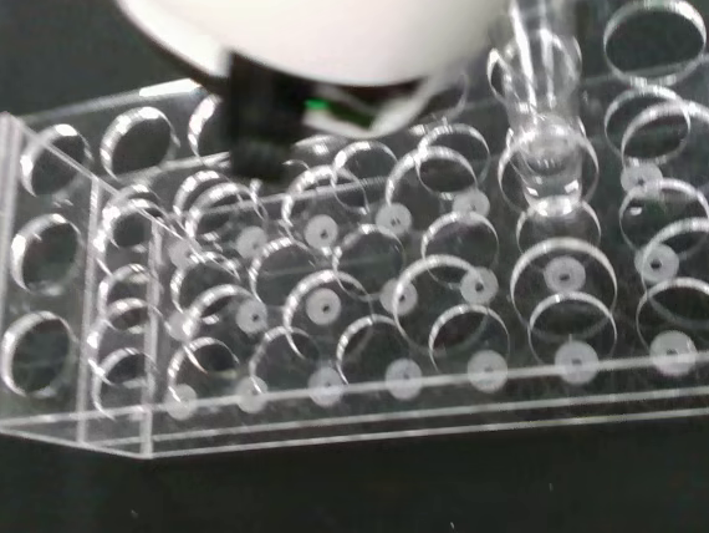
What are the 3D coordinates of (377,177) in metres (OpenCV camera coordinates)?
(0.008, -0.029, 0.248)

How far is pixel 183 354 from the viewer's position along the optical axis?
252 mm

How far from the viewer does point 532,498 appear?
0.205 meters

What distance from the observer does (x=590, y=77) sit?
0.235m

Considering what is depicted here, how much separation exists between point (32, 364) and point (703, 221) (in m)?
0.224

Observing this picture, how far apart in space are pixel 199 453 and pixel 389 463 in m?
0.062

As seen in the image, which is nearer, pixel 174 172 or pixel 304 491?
pixel 304 491

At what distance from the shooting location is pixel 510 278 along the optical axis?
0.738ft

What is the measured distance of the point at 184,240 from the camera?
0.265m

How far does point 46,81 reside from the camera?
0.316 metres

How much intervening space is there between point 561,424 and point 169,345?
0.421 feet

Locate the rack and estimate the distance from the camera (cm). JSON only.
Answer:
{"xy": [324, 298], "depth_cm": 24.2}

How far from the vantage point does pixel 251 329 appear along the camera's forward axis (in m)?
0.247

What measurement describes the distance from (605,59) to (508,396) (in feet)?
0.352

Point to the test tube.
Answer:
(532, 99)

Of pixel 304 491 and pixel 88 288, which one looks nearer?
pixel 304 491

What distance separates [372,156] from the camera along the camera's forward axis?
0.824 feet

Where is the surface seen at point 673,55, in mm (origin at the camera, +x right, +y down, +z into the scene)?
(95, -63, 230)
